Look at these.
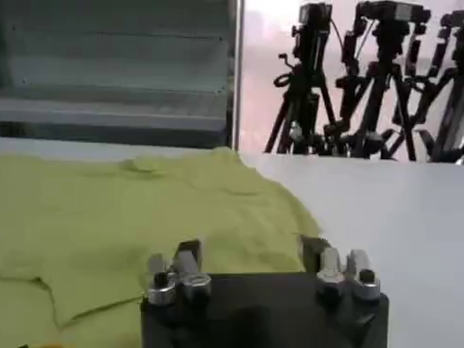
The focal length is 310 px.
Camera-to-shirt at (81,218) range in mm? about 310 mm
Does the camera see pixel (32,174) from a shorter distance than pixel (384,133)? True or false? true
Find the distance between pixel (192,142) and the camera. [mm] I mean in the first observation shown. about 1276 mm
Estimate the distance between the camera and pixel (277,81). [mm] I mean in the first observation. about 1166 mm
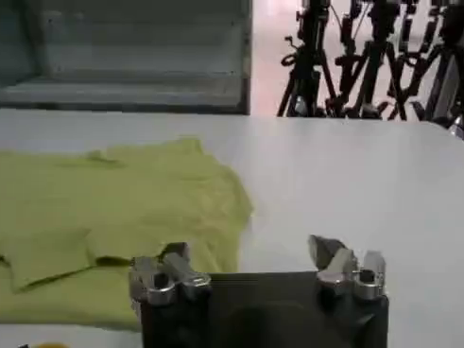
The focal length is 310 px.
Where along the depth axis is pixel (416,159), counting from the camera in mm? about 482 mm
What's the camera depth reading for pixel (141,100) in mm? about 1107 mm
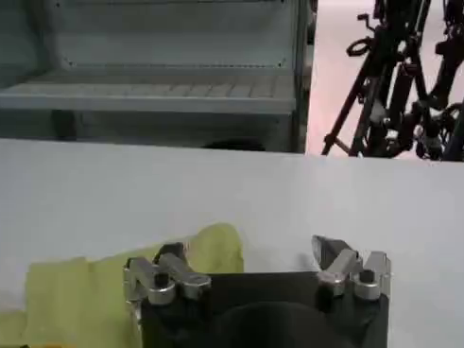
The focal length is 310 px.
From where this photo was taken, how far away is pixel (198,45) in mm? about 1067 mm
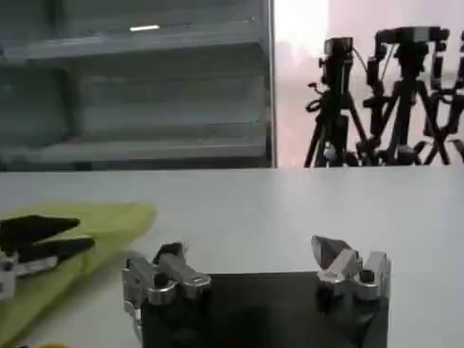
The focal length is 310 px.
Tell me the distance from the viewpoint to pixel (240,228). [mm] about 374 mm
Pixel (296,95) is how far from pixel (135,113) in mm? about 716 mm
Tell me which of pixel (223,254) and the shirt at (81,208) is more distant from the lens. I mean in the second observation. the shirt at (81,208)
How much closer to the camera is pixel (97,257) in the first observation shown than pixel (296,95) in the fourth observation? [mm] 1068 mm
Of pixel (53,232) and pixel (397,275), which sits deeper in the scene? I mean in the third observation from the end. pixel (53,232)
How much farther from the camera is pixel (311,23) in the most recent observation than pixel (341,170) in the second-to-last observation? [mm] 1055 mm
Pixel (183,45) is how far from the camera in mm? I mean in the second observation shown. about 1344 mm
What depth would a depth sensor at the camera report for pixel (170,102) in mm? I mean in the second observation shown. about 1107 mm
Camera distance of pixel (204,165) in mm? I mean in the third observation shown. about 341 mm
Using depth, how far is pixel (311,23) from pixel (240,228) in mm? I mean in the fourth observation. about 1295 mm
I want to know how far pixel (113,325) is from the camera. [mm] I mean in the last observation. about 236 mm
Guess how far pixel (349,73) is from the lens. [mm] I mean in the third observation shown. about 1021 mm
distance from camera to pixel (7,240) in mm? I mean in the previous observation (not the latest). about 246 mm
